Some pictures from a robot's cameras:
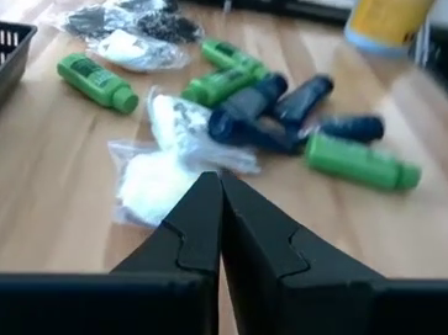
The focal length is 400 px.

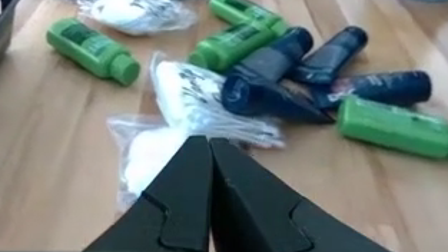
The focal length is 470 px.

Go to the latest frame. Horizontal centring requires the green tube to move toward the right.
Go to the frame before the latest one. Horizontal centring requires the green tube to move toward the right.
